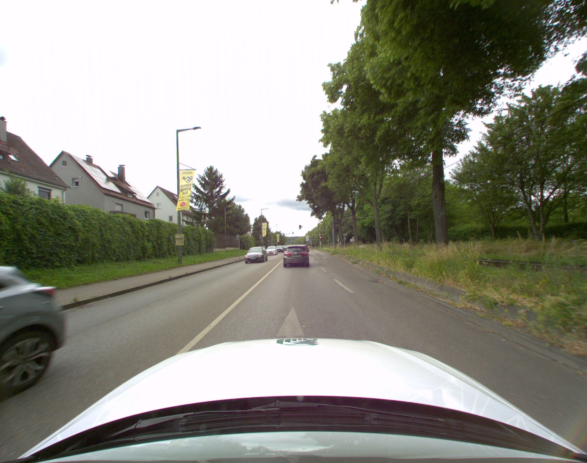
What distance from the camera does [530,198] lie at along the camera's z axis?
2087 cm

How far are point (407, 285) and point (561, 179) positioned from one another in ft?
72.8

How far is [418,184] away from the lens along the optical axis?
38.4m

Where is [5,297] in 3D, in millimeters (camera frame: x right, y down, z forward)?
(-3215, 735, 2773)

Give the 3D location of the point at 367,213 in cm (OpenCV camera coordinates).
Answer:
(1724, -401, 5946)

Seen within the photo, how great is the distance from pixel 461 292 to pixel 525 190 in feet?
66.4

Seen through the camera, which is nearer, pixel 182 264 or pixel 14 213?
pixel 14 213

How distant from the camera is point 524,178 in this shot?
21126 mm

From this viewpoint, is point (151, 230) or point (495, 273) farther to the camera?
point (151, 230)

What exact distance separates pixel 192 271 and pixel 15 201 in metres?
8.28

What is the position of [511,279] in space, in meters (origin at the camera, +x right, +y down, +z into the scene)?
(5.63, 1.25, 6.49)

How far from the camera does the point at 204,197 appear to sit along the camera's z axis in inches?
1713

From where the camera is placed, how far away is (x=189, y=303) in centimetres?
685

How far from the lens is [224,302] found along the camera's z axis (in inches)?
263

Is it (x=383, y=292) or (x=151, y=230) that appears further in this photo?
(x=151, y=230)

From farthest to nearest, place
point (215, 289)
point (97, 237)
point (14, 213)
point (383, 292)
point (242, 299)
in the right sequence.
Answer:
1. point (97, 237)
2. point (14, 213)
3. point (215, 289)
4. point (383, 292)
5. point (242, 299)

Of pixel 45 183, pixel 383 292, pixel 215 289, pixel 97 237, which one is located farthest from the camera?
pixel 45 183

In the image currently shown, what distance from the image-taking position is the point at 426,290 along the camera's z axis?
7010 millimetres

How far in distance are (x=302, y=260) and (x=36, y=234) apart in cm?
1291

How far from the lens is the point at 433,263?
7698mm

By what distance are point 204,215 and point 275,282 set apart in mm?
35830

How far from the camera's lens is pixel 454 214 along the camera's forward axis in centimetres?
3301

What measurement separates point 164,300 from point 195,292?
1280 mm
